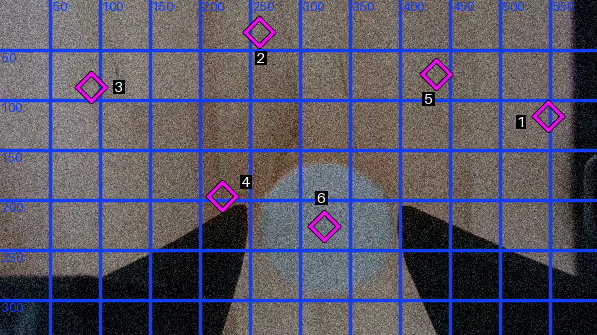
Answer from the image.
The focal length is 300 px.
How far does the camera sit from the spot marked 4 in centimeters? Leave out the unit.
17.0

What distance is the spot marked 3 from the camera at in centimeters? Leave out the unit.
16.6

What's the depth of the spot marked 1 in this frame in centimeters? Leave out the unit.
16.7

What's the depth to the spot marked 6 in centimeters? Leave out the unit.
10.5

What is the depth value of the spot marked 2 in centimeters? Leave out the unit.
16.3

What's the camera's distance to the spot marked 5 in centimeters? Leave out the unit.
16.5

